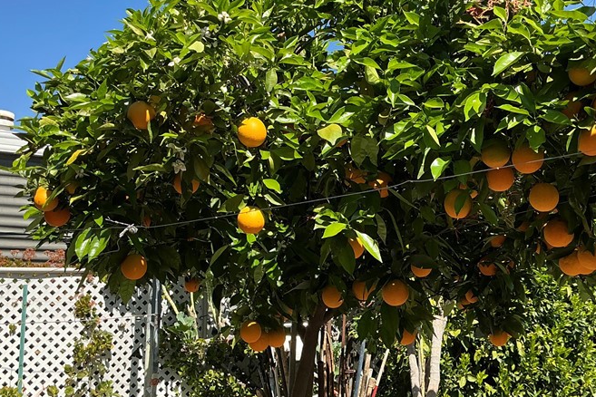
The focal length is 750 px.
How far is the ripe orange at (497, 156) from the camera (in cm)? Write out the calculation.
Edges: (480, 154), (510, 154)
Real span: about 8.1 cm
Span in pixels = 510 - 480 = 30 px
Distance from the camera = focal length * real span / span in pixels = 750 * 8.1 / 30 = 202.5 cm
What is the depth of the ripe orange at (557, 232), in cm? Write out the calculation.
Edges: (543, 234), (573, 234)
Real span: about 8.1 cm
Span in pixels = 573 - 543 = 30 px
Distance from the camera = focal length * real span / span in pixels = 750 * 8.1 / 30 = 202.5 cm
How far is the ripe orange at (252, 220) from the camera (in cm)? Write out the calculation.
Edges: (236, 220), (265, 220)
Real span: about 8.3 cm
Span in pixels = 265 - 236 = 29 px
Distance from the camera = focal length * real span / span in pixels = 750 * 8.3 / 29 = 214.7 cm
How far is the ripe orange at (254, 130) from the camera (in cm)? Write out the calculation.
Edges: (252, 116), (252, 148)
Real span: about 8.6 cm
Span in pixels = 148 - 116 = 32 px
Distance from the camera = focal length * real span / span in pixels = 750 * 8.6 / 32 = 201.6 cm
